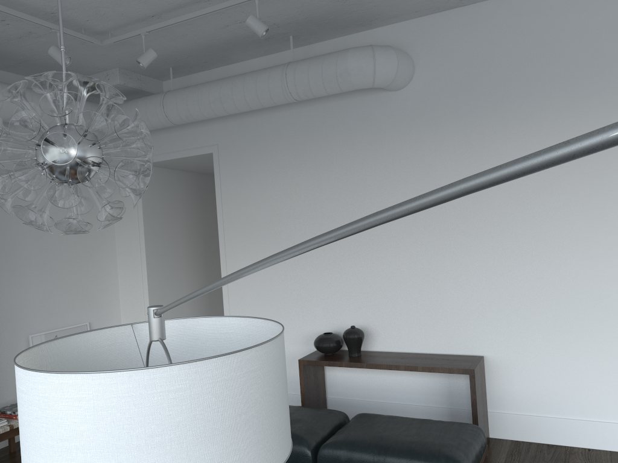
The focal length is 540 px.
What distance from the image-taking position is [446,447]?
9.09 ft

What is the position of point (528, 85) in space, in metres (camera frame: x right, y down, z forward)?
(1.56, -1.04, 3.80)

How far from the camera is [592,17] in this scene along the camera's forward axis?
3607 mm

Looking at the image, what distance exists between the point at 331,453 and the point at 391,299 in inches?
64.2

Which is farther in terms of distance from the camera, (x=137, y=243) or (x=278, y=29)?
(x=137, y=243)

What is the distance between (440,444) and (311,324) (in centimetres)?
201

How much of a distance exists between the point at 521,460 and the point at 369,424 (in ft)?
3.99

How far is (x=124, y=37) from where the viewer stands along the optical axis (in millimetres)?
3932

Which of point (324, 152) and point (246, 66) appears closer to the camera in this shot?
point (324, 152)

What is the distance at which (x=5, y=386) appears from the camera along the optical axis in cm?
454

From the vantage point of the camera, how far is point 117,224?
18.6 feet

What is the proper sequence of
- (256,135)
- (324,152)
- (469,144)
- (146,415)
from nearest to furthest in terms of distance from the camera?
(146,415), (469,144), (324,152), (256,135)

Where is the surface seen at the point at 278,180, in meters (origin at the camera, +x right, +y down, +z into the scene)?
(-0.27, -0.45, 4.76)

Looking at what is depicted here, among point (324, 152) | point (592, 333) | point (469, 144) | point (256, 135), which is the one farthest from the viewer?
point (256, 135)

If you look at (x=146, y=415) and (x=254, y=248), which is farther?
(x=254, y=248)

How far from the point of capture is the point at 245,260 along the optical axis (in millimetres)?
4958

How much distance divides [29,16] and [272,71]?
68.0 inches

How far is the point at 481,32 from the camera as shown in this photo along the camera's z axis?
12.9ft

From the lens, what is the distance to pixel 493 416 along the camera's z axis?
3972mm

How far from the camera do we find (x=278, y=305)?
481 centimetres

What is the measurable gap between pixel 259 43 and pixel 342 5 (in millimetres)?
918

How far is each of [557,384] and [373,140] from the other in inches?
89.5

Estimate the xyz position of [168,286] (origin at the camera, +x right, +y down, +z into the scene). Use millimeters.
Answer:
(-1521, 599, 5801)
